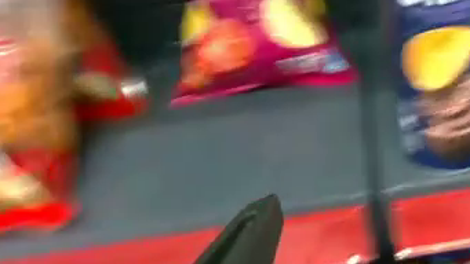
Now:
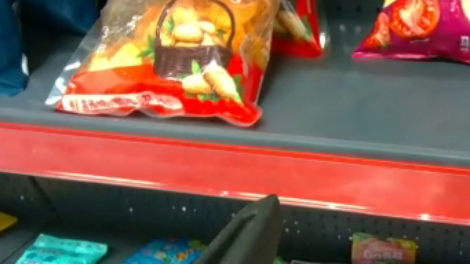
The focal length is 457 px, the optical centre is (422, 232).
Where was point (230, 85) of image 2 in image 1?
[26, 186]
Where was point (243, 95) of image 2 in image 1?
[51, 190]
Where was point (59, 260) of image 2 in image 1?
out of view
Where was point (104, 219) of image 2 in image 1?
out of view
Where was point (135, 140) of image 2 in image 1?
out of view
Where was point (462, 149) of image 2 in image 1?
[298, 195]
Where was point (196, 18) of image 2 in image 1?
out of view
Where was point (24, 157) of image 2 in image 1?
out of view
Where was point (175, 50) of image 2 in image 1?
out of view
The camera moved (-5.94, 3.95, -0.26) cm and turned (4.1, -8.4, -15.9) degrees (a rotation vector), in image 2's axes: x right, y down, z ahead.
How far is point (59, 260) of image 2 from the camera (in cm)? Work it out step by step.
In image 1: out of view, so can't triangulate
Depth by eye ≈ 87.0 cm
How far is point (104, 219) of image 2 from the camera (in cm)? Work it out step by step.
In image 1: out of view, so can't triangulate
Depth by eye ≈ 92.7 cm
